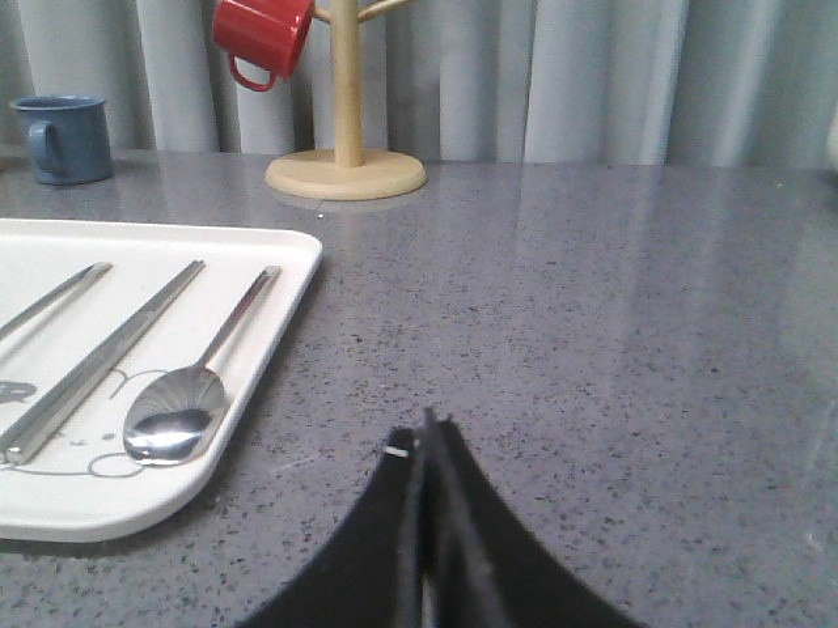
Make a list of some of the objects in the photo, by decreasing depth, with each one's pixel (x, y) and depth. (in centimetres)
- wooden mug stand: [350, 170]; 59.4 cm
- blue mug: [67, 138]; 56.6 cm
- red mug: [270, 34]; 53.8 cm
- metal spoon: [176, 418]; 25.4 cm
- white tray: [81, 486]; 22.8 cm

